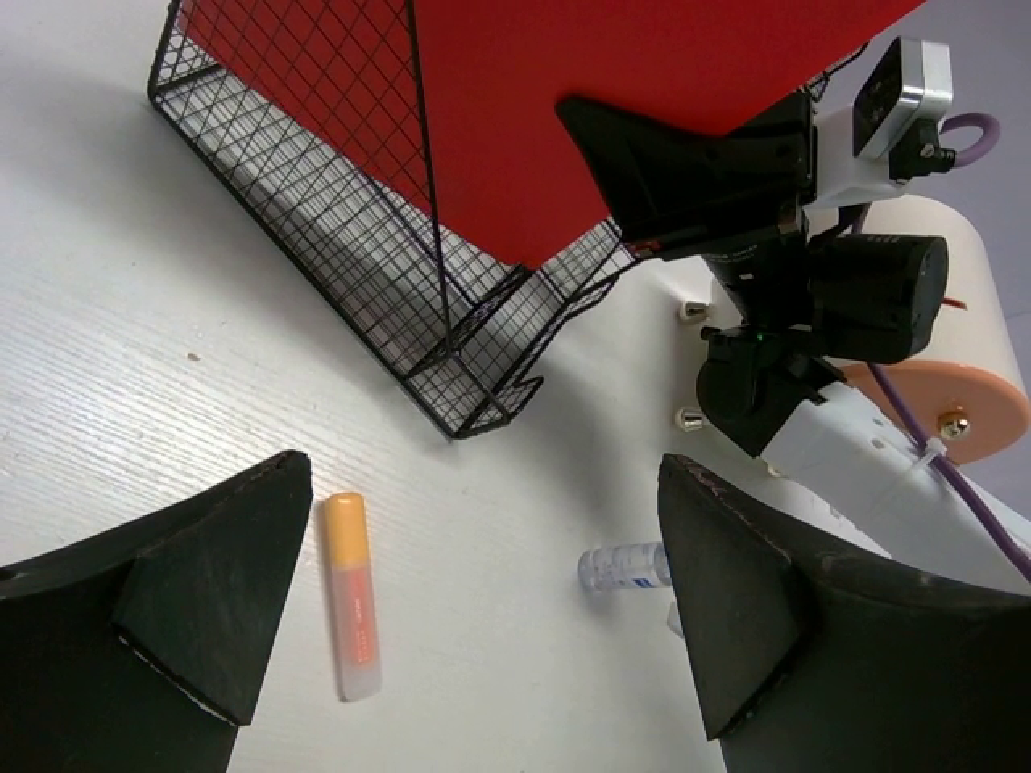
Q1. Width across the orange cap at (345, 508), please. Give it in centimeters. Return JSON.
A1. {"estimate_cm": 2.4}

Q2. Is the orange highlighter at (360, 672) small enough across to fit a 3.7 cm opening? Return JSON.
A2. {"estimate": true}

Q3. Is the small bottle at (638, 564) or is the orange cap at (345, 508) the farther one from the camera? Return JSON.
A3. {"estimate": "small bottle"}

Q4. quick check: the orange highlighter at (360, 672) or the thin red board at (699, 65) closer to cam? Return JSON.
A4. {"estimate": "thin red board"}

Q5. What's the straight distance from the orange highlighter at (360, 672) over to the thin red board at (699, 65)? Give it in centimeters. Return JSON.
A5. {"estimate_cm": 36.3}

